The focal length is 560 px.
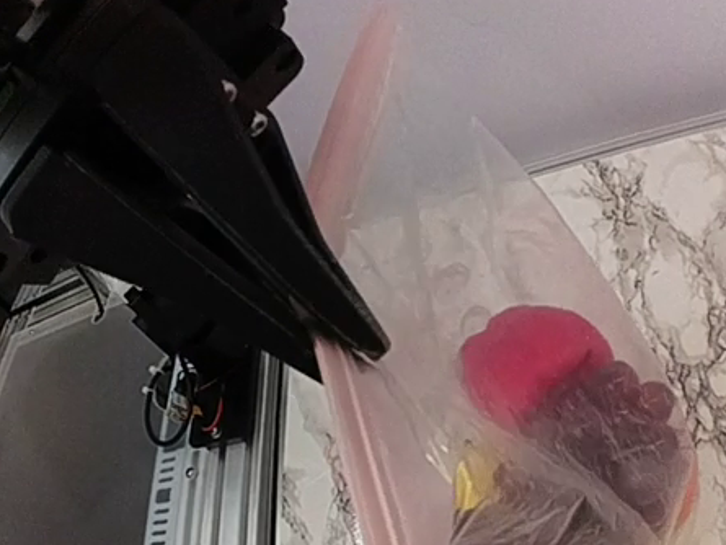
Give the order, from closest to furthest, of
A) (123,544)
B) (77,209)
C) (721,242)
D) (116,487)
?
1. (77,209)
2. (721,242)
3. (123,544)
4. (116,487)

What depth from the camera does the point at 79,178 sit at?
0.313 ft

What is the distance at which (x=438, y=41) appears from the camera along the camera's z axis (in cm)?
55.7

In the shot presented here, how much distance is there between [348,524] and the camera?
400 mm

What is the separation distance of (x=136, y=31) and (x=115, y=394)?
60.7cm

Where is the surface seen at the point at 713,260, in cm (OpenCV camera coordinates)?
(30.3, -1.5, 42.3)

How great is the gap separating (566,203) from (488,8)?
216mm

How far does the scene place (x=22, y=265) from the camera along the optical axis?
115 millimetres

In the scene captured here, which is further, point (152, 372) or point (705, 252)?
point (152, 372)

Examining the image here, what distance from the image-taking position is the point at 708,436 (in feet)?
1.091

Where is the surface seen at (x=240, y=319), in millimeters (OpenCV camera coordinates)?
(-24, 9, 107)

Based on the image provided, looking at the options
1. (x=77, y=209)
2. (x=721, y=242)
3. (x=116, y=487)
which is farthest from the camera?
(x=116, y=487)

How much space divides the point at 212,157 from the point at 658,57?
0.620 metres

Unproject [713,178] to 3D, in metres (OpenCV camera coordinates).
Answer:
(0.347, -0.099, 0.481)

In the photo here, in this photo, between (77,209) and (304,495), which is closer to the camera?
(77,209)

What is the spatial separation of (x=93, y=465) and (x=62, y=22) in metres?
0.572

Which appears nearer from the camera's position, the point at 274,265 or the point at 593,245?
the point at 274,265

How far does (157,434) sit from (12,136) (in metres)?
0.506

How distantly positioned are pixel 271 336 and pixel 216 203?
0.092 ft

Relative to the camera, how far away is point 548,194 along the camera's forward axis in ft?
1.824

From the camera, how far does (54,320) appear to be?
31.22 inches

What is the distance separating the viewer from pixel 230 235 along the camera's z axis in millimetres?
103

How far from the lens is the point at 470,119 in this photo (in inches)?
24.41
